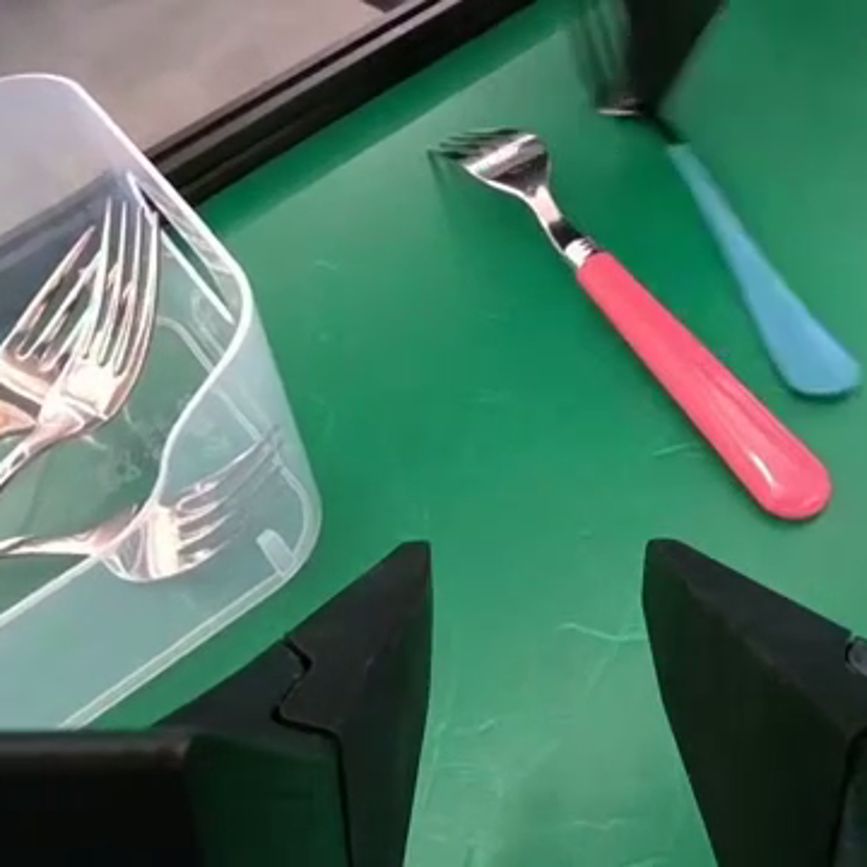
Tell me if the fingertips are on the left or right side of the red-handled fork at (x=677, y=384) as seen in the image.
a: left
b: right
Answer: a
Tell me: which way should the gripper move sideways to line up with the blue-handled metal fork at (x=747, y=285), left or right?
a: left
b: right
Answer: b
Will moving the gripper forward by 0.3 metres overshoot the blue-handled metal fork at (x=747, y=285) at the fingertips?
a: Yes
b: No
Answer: a
